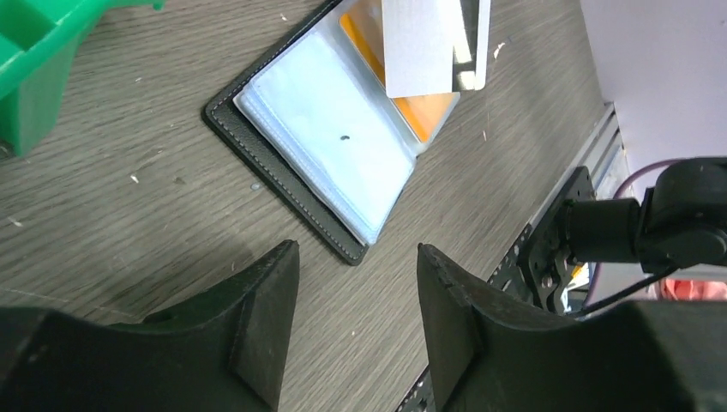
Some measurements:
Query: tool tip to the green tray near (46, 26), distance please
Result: 0.11 m
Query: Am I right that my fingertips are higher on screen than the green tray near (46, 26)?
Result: no
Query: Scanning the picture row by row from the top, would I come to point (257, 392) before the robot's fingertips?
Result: no
